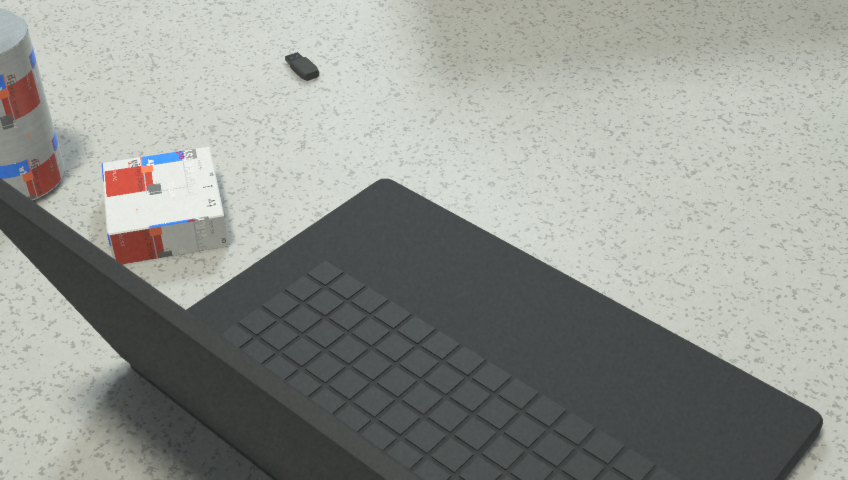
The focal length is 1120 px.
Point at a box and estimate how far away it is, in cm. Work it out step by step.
Position in the image: (163, 206)
Edges: (106, 214), (219, 195)
Span in pixels = √((219 - 106)² + (214 - 195)²) = 115 px
Real span ≈ 7.2 cm
Distance = focal length · real span / span in pixels = 1120 · 7.2 / 115 = 70.1 cm
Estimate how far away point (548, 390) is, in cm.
62.5
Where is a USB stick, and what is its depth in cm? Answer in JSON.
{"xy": [302, 66], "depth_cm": 89.0}
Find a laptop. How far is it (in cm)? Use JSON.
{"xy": [424, 357], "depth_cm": 64.3}
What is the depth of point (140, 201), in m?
0.730
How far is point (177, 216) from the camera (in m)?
0.718
